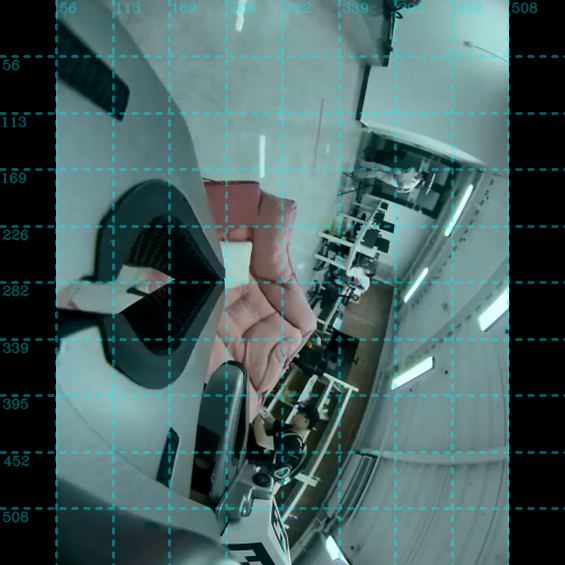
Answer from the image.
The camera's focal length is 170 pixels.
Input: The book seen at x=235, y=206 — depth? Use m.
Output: 0.58 meters
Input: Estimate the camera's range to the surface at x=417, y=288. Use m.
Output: 3.61 meters
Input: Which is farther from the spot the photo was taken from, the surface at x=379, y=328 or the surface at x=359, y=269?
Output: The surface at x=379, y=328
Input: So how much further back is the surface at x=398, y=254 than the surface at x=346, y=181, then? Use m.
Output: 1.55 meters
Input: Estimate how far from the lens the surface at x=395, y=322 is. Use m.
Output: 4.43 meters
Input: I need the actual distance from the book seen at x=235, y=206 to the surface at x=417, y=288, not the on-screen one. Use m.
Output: 4.80 meters
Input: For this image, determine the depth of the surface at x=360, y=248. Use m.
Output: 2.54 meters
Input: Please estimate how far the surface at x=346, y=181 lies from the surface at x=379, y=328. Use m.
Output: 4.01 meters
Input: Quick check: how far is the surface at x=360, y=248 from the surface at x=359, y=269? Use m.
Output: 0.47 meters
